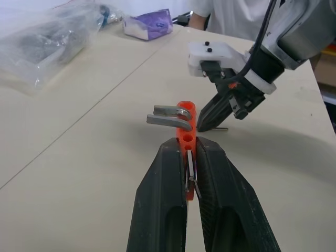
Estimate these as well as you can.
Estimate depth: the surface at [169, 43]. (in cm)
54.4 centimeters
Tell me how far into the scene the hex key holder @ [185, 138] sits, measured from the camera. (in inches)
3.7 inches
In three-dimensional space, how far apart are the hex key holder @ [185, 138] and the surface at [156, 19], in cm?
53.7 centimeters
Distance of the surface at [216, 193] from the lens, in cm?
6.2 centimeters
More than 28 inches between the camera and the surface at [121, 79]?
nope
